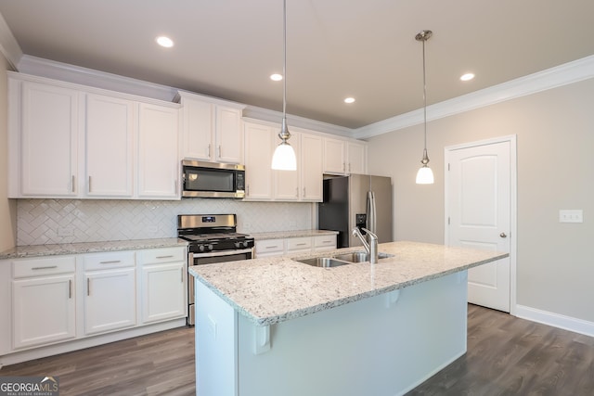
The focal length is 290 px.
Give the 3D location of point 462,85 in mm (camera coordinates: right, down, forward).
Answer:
(1940, -1315, 3369)

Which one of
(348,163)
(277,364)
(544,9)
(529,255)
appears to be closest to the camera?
(277,364)

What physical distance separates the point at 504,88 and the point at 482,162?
34.4 inches

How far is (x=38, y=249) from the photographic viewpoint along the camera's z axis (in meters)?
2.44

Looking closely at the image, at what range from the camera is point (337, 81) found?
128 inches

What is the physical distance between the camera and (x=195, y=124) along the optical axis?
129 inches

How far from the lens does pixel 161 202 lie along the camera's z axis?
3.38m

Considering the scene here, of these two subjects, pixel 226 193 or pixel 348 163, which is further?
pixel 348 163

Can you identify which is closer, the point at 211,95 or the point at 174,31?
the point at 174,31

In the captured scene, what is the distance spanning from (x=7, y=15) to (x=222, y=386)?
2.97 metres

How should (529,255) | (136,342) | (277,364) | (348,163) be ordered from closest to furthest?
(277,364)
(136,342)
(529,255)
(348,163)

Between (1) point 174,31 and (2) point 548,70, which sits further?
(2) point 548,70

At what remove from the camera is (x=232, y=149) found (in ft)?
11.6

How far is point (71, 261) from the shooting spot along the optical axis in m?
2.47

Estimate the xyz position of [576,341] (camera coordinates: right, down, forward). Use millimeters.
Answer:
(2602, 1338, 2676)

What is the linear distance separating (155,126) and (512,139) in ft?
13.1

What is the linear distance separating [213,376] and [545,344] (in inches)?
117

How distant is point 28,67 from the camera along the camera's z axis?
8.98ft

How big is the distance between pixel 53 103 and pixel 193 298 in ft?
7.35

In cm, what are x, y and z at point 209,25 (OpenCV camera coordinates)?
(-69, -135, 226)

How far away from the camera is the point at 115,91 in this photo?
9.96 ft

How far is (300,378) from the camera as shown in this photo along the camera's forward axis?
147cm

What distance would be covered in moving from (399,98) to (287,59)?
1.75 meters
